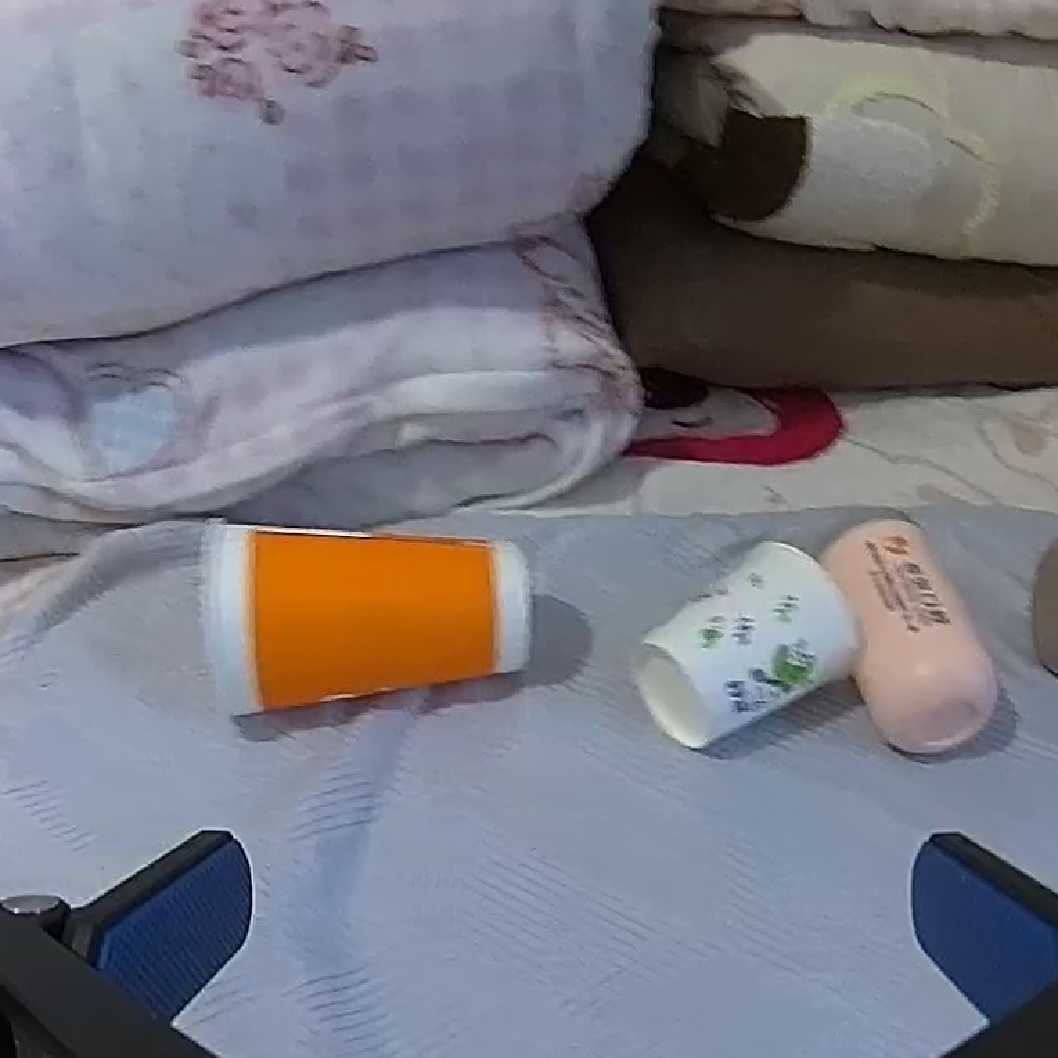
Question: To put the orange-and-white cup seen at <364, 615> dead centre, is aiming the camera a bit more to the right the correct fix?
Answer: no

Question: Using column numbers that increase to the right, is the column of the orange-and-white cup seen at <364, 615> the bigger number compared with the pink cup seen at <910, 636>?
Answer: no

